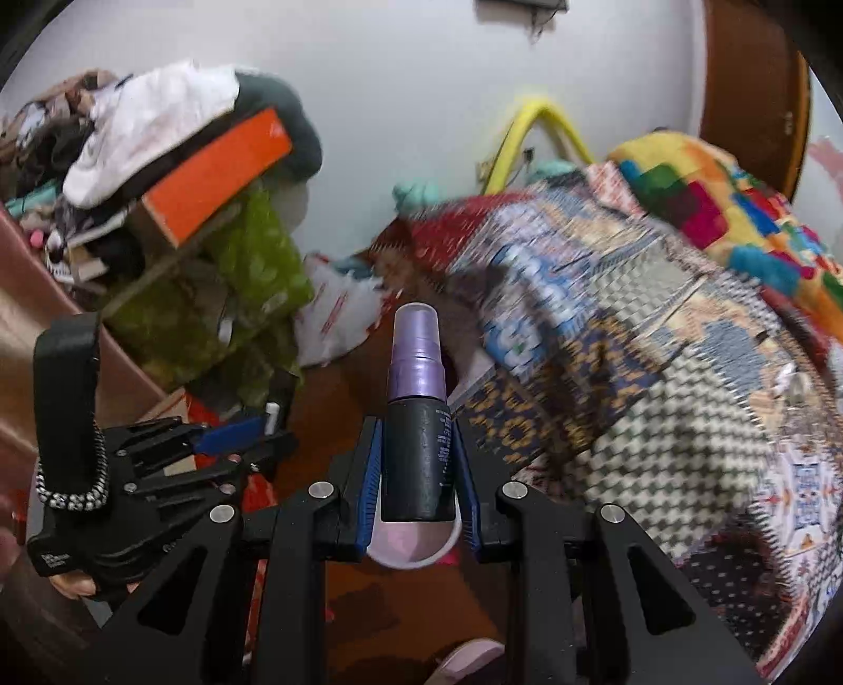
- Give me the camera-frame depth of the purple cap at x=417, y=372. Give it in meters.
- 0.118 m
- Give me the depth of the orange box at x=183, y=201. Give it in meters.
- 0.326 m
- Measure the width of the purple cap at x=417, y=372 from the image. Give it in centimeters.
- 1.9 cm
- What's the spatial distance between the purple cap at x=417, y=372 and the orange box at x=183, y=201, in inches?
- 16.9 in
